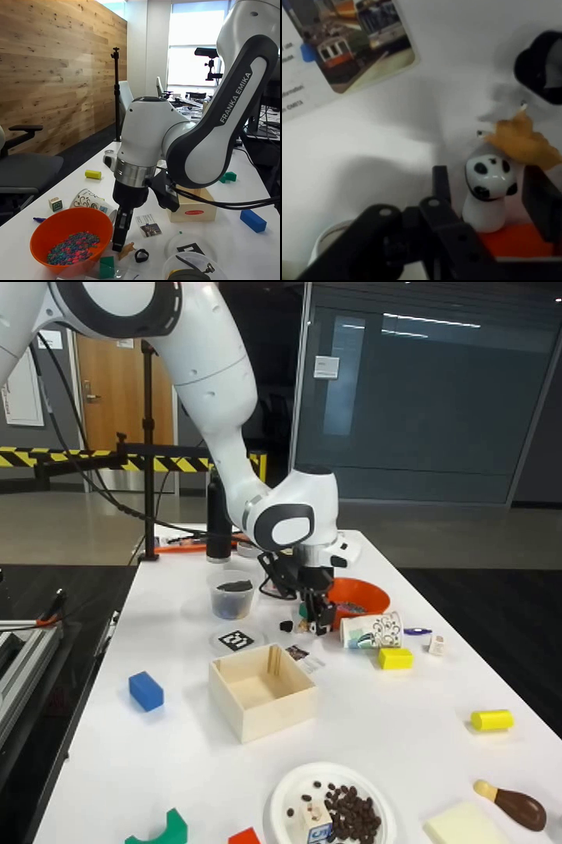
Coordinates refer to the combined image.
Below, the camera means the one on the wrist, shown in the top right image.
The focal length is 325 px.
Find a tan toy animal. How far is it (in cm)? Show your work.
Pixel: (524, 142)
Edges: (500, 120), (539, 167)
Size in pixels = √((539 − 500)² + (167 − 120)²) = 61 px
Actual size ≈ 3.1 cm
Distance = focal length × actual size / size in pixels = 325 × 3.1 / 61 = 16.5 cm
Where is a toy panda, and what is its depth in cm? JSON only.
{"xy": [490, 178], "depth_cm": 15.8}
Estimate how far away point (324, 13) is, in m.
0.133
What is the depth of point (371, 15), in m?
0.135
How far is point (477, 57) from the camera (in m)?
0.147
